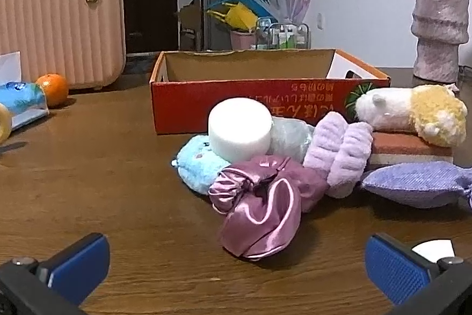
### If the items were numbered upward starting from the bottom of the picture, which of the purple satin pouch at column 263, row 195 or the plush toy at column 430, row 112 gets the smaller number?
The purple satin pouch

### In a y-up frame laid over the photo, is the y component of the offset vector from the plush toy at column 430, row 112 toward the purple satin pouch at column 263, row 195 negative or positive?
Negative

### If a crop box centered on the plush toy at column 430, row 112 were slid until it was centered on the purple satin pouch at column 263, row 195, would it slide right or left?
Left

### If a laser dot intended for the plush toy at column 430, row 112 fell on the purple satin pouch at column 263, row 195, would the dot be off to the right or left of where it should be?
Left

